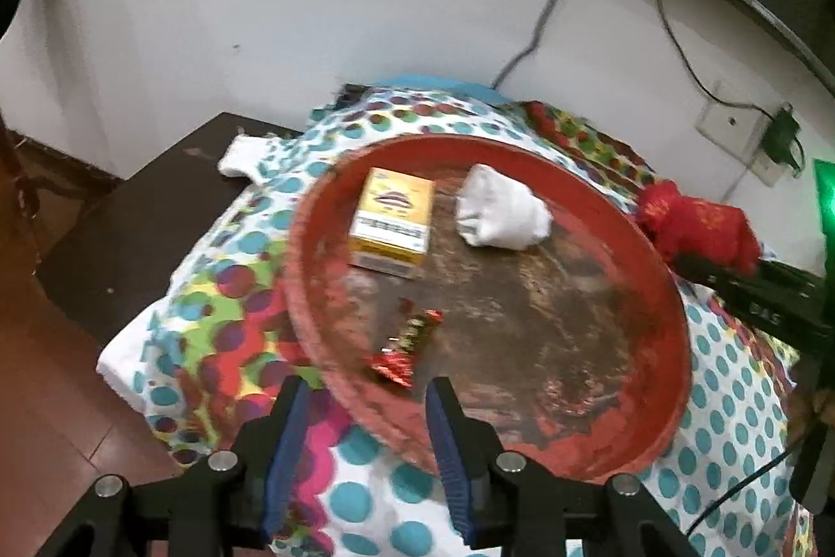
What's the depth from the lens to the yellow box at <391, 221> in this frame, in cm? It's roughly 27.6 cm from the lens.
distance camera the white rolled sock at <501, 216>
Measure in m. Maybe 0.288 m.
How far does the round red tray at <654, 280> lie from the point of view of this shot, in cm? Looks like 28.8 cm.
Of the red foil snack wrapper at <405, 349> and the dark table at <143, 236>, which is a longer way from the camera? The dark table is more distant.
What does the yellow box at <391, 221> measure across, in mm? That'd be about 55 mm.
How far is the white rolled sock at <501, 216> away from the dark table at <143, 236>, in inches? It comes to 17.7 in.
